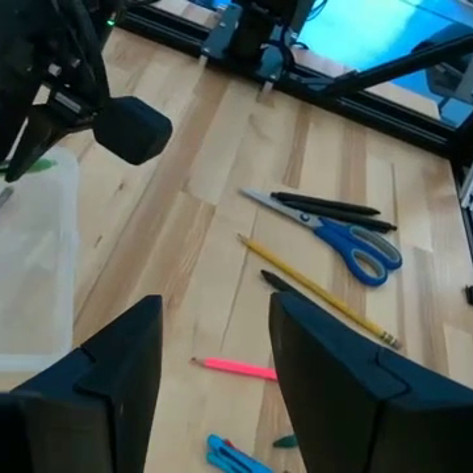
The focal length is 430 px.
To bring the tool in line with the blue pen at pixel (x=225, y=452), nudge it right.
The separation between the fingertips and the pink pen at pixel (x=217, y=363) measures twenty-five centimetres.
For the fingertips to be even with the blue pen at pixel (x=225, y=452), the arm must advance fourteen centimetres.
